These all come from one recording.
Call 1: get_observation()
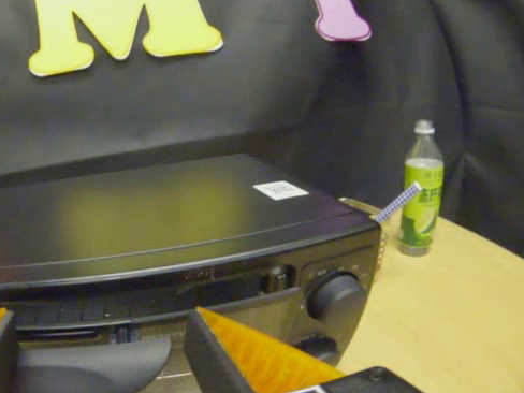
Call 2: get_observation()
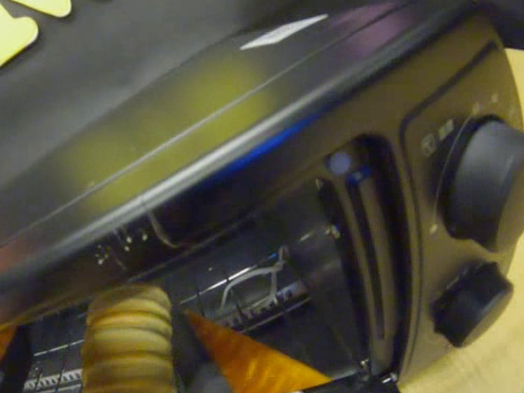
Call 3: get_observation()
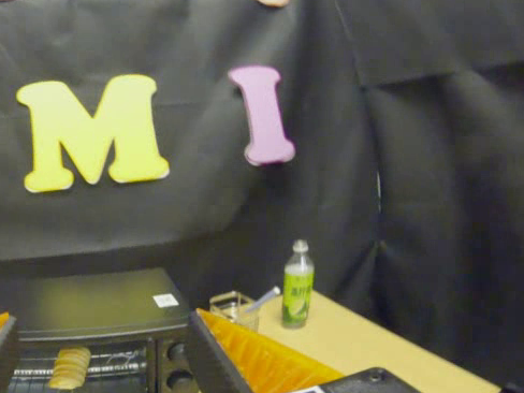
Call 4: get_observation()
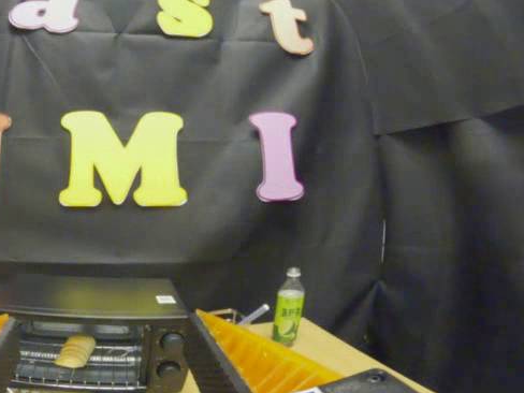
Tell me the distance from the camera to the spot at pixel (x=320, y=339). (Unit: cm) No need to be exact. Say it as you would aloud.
Seventy-seven centimetres
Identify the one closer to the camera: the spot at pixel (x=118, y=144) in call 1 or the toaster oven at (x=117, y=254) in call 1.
The toaster oven at (x=117, y=254) in call 1
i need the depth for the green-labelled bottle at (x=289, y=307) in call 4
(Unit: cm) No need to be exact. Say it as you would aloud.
Seventy-two centimetres
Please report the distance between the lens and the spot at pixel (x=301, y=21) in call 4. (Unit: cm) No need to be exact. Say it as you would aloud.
One hundred twenty-three centimetres
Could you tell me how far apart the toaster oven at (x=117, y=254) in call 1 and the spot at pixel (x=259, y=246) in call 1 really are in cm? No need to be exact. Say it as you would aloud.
Seven centimetres
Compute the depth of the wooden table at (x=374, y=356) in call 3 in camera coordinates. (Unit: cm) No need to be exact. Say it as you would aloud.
Fifty-six centimetres
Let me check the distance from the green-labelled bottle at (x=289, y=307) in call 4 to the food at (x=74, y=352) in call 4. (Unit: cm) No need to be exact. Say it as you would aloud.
Forty-four centimetres
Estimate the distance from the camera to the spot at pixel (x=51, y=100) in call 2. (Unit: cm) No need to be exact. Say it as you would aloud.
Thirty-eight centimetres
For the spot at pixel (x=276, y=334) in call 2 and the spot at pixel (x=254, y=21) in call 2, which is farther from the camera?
The spot at pixel (x=254, y=21) in call 2
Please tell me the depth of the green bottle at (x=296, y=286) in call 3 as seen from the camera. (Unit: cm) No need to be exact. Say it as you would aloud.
Sixty-seven centimetres
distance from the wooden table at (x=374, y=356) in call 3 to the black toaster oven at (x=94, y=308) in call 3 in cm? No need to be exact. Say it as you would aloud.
Forty-nine centimetres
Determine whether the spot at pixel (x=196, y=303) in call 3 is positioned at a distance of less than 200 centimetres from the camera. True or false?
True
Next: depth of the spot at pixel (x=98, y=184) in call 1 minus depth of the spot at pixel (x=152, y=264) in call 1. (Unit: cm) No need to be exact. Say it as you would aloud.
Fourteen centimetres
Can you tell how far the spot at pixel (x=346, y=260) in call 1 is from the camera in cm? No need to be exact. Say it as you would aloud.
Nineteen centimetres
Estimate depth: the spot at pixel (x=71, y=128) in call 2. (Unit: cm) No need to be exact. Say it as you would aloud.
Forty centimetres
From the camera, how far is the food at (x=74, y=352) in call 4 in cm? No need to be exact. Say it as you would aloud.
Forty-seven centimetres
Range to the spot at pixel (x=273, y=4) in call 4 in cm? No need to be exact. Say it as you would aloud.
One hundred nineteen centimetres
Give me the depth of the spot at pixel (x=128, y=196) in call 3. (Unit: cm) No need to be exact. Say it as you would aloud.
Seventy-six centimetres
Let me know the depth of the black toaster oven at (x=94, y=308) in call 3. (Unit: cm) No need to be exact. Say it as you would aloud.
Forty-one centimetres
